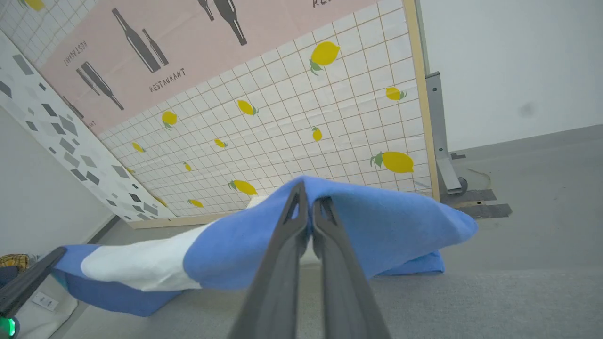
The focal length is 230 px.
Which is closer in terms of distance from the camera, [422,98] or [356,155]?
[422,98]

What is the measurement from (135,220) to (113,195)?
0.801 ft

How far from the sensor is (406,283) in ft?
0.922

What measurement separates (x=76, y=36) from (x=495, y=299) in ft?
3.867

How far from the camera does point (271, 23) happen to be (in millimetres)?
552

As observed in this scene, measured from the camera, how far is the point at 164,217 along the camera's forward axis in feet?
4.375

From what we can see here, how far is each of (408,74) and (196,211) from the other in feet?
3.661

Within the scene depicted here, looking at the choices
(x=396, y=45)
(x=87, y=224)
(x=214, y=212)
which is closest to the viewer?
(x=396, y=45)

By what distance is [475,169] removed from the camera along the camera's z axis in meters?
0.794

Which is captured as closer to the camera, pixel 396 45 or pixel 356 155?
pixel 396 45

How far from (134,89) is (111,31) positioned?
0.183 metres

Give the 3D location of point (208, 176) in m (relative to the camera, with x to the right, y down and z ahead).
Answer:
(-0.389, 0.032, 0.979)

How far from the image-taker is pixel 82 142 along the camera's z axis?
1.068m

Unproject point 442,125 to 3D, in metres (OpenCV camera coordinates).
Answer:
(0.464, -0.142, 0.755)

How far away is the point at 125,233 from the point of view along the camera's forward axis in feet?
5.302

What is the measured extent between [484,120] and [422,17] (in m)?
0.382

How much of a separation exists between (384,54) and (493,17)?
33.5 cm

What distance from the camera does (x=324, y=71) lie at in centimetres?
58.7

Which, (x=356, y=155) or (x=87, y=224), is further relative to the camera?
(x=87, y=224)

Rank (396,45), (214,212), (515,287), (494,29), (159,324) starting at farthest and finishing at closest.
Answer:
1. (214,212)
2. (494,29)
3. (396,45)
4. (159,324)
5. (515,287)

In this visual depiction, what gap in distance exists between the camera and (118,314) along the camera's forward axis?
1.415 ft

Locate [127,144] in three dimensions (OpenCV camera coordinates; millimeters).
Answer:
(-746, -104, 988)

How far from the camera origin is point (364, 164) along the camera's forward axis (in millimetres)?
726
